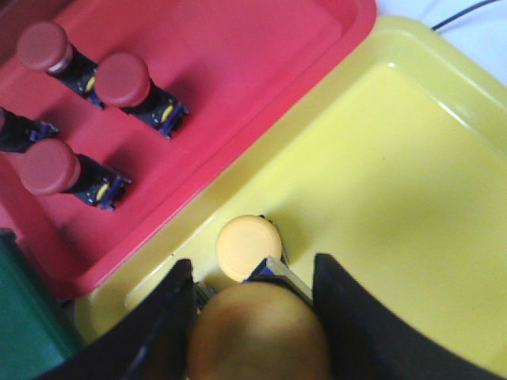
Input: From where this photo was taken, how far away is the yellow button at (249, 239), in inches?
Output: Maybe 8.8 in.
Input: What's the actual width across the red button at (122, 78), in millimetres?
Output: 37 mm
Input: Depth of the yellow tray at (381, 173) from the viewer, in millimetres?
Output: It's about 289 mm away.
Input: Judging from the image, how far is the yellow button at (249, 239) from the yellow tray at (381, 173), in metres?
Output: I'd say 0.124 m.
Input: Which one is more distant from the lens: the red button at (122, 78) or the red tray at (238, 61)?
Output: That would be the red tray.
